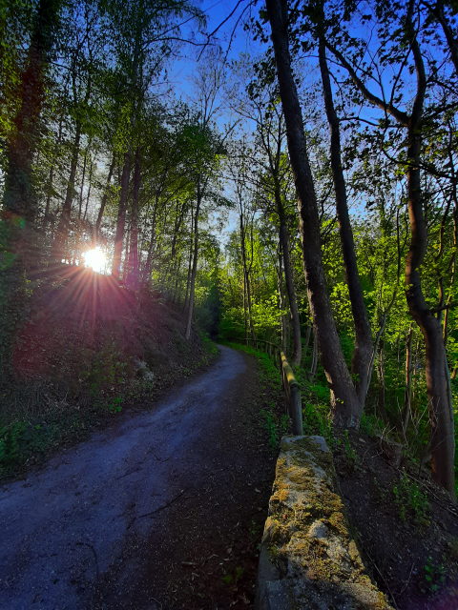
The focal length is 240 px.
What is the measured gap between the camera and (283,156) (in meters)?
10.7

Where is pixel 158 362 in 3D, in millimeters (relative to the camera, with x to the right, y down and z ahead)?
(-2712, 2232, 9320)

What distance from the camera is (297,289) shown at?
52.2 feet

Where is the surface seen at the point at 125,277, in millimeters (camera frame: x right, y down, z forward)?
(-5168, -1358, 12031)

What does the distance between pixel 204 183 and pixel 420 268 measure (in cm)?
1203

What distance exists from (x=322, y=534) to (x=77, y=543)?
8.88 ft

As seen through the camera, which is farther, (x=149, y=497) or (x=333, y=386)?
(x=333, y=386)

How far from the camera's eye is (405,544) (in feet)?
9.36

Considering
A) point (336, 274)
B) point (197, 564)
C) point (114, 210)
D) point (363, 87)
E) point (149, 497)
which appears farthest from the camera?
point (114, 210)

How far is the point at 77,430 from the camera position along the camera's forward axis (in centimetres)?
511

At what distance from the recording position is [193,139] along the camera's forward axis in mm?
11438

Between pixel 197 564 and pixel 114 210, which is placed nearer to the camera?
pixel 197 564

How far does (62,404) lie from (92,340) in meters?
2.38

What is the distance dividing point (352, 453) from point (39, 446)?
5.45m

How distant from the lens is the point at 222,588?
2.29 metres

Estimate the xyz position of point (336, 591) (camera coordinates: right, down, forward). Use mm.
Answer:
(699, 1868, 1570)

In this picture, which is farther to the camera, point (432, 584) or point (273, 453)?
point (273, 453)

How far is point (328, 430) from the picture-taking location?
464 cm

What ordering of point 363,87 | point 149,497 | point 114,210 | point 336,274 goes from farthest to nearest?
point 114,210 → point 336,274 → point 363,87 → point 149,497

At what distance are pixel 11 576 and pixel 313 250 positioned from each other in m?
6.11

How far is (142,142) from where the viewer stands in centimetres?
1073

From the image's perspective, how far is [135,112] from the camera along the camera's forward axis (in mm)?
8961

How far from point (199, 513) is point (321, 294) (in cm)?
424
